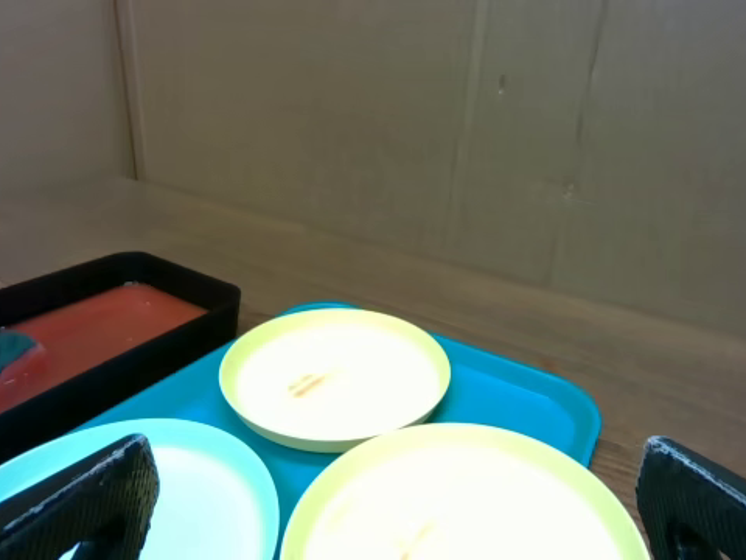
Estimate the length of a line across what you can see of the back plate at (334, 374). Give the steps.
Actual span ~ 17.6 cm
Opposite edges: (239, 413), (430, 336)
Apparent span = sqrt((430 - 239)**2 + (413 - 336)**2) = 206 px
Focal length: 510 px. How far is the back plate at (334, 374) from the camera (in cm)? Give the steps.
Depth = focal length * actual span / apparent span = 510 * 17.6 / 206 = 43.6 cm
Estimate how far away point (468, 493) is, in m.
0.311
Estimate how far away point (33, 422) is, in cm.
32.4
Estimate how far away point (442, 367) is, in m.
0.418
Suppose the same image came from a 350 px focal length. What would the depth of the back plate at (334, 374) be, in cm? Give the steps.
Depth = focal length * actual span / apparent span = 350 * 17.6 / 206 = 29.9 cm
